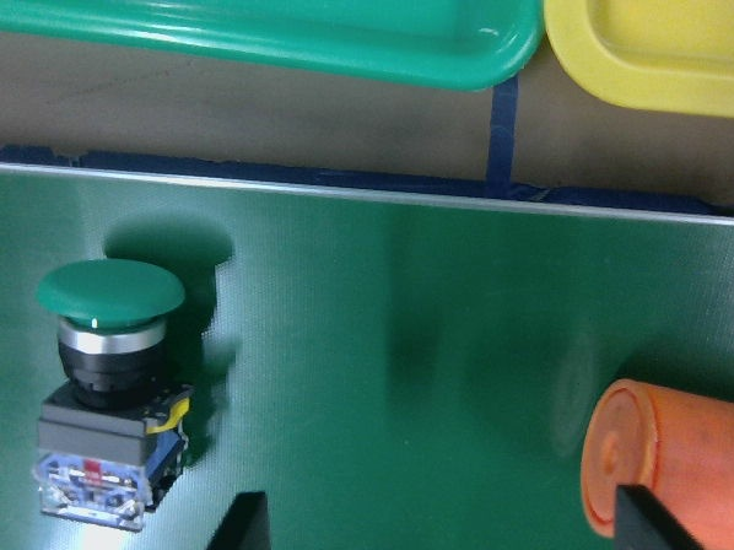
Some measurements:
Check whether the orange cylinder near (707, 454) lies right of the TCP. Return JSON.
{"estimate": true}
